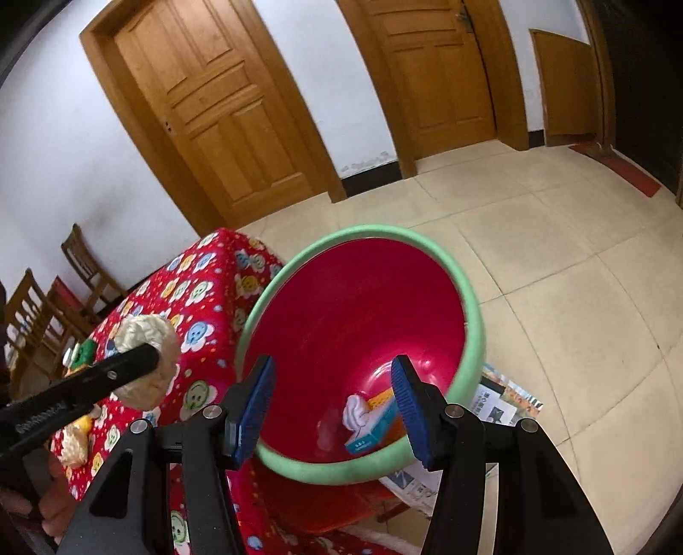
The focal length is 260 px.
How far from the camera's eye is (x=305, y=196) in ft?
5.449

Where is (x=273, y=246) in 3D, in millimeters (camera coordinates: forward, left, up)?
(1440, 350, 256)

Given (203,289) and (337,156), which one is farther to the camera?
(337,156)

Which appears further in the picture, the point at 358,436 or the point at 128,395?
the point at 358,436

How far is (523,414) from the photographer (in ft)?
0.940

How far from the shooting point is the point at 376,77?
3.261 ft

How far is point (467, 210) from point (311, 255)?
3.422 feet

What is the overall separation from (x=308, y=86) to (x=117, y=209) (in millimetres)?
1480

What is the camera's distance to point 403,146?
1285 millimetres

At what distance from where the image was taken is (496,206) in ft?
3.312

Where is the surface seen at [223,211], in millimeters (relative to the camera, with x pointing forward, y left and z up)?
(1678, 790, 569)

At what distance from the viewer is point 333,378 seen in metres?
0.387

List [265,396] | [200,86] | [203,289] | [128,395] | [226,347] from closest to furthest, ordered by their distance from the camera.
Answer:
1. [265,396]
2. [128,395]
3. [226,347]
4. [203,289]
5. [200,86]

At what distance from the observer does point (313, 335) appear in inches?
13.86

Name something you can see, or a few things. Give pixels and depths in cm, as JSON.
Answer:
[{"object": "teal carton", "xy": [371, 433], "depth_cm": 31.9}]

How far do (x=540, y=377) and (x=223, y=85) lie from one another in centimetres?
194.8

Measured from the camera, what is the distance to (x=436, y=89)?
1.193 meters

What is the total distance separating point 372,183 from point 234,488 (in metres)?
1.542
